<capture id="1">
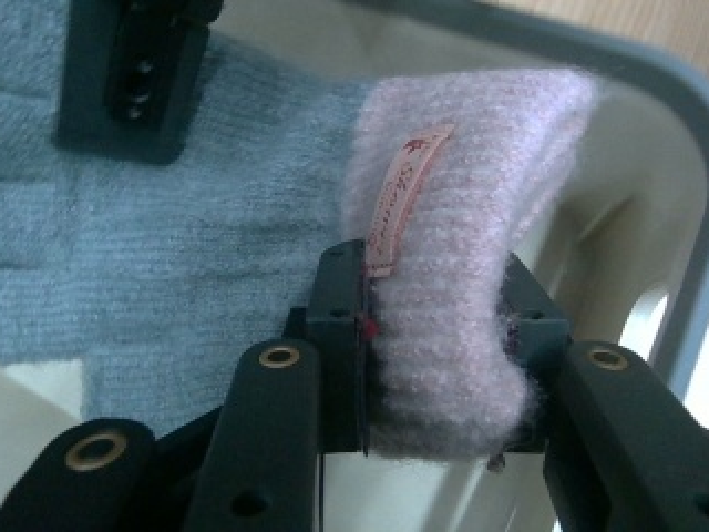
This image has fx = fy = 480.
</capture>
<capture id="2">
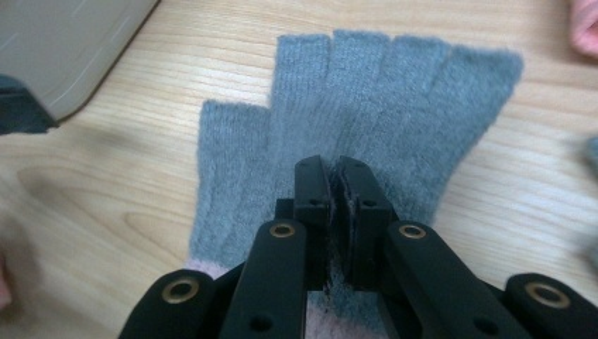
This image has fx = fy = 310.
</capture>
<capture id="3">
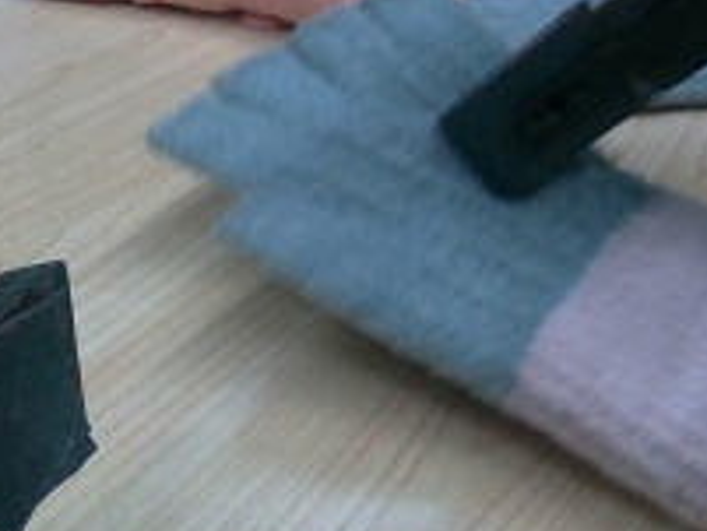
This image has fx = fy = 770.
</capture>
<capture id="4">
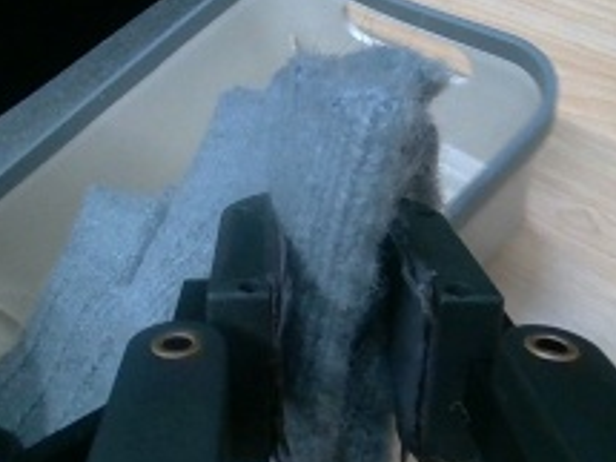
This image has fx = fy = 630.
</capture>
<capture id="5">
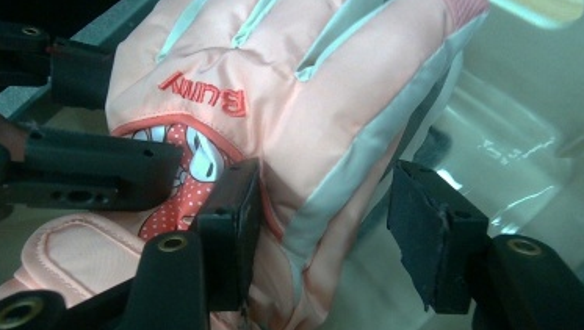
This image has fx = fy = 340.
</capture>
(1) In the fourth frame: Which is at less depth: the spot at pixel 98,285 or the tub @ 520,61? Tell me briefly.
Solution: That's the spot at pixel 98,285.
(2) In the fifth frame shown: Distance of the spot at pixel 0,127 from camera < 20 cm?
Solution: Yes.
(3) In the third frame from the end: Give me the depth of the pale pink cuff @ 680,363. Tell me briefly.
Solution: I'd estimate 14.4 cm.
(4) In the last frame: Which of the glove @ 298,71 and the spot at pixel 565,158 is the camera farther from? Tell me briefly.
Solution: The more distant is the spot at pixel 565,158.
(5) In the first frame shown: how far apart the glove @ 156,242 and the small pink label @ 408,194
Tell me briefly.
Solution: The distance is about 5.8 cm.
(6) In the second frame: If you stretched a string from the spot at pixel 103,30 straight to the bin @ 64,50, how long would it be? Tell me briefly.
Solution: About 2.9 cm apart.
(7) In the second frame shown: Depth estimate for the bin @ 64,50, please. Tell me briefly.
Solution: I'd estimate 17.6 cm.
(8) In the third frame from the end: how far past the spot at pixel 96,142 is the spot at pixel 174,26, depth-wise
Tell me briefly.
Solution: Roughly 7.4 cm farther from the camera.
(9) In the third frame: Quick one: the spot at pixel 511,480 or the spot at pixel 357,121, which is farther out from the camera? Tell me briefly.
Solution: It would be the spot at pixel 357,121.
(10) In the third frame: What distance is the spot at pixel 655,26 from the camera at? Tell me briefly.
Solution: I'd say 13.2 cm.
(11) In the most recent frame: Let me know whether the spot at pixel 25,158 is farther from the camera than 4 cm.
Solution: Yes.
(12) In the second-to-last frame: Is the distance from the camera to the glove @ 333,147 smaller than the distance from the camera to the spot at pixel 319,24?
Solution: Yes.
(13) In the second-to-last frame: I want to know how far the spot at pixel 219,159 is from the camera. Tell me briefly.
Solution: Somewhere near 12.4 cm.
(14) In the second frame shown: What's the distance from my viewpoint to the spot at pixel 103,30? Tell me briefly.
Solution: The depth is 19.5 cm.
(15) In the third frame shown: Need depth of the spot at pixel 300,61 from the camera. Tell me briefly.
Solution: The spot at pixel 300,61 sits about 20.2 cm away.
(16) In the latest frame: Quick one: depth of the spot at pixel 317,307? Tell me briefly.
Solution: It's 9.9 cm away.
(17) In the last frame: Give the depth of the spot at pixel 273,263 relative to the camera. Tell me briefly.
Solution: Its depth is about 9.0 cm.
